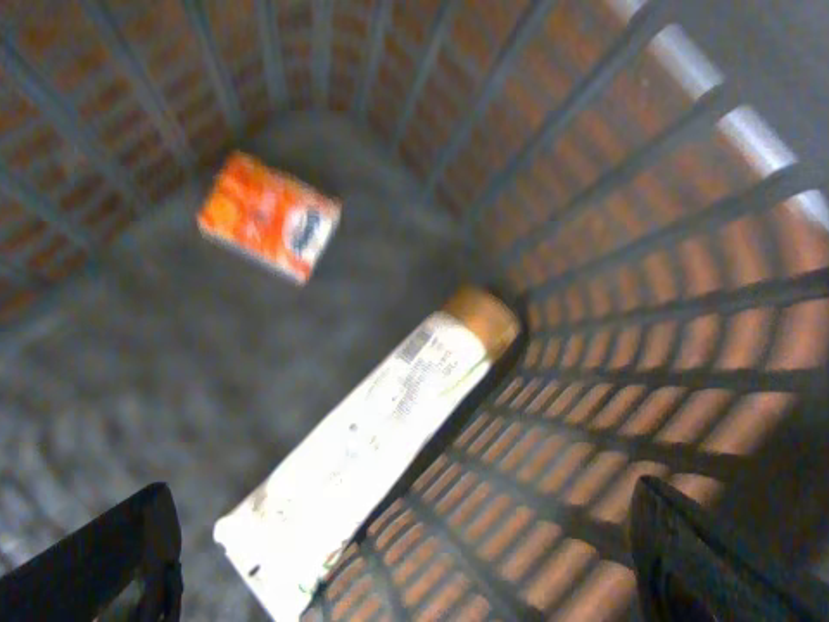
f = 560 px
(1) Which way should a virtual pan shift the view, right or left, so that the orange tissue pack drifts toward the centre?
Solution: left
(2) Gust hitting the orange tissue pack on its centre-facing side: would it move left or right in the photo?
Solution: left
